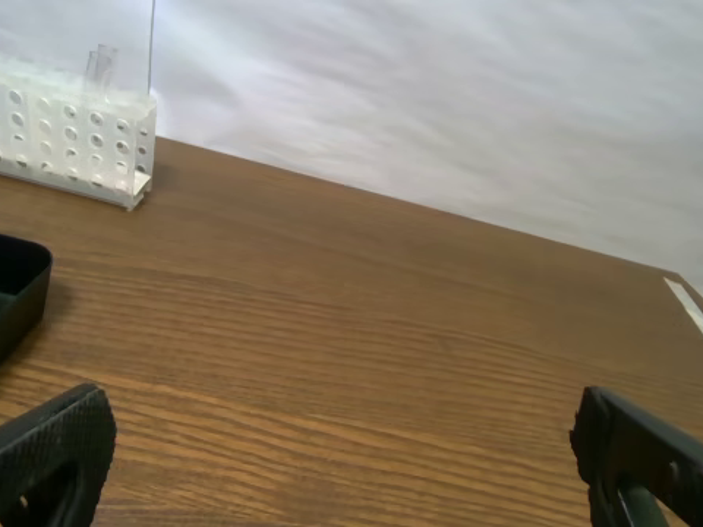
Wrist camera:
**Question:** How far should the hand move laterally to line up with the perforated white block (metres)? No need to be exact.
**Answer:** left 0.28m

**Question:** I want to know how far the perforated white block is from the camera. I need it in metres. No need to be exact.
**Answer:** 0.42m

